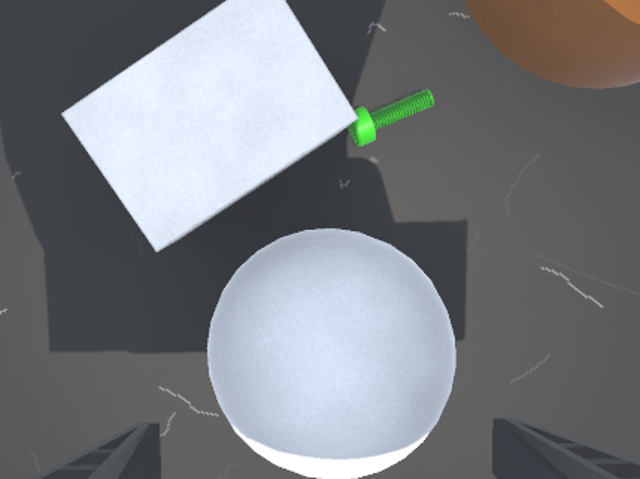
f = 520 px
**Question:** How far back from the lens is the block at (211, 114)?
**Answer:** 130 millimeters.

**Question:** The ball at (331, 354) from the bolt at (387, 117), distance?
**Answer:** 85 millimeters.

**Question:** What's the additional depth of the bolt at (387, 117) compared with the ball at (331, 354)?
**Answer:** 55 millimeters.

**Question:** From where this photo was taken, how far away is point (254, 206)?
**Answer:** 171 millimeters.

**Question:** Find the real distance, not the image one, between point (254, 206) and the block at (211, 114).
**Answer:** 47 millimeters.

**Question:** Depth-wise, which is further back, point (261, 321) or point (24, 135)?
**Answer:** Point (24, 135).

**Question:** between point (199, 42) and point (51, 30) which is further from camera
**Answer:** Point (51, 30).

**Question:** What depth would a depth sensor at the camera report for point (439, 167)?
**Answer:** 178 millimeters.

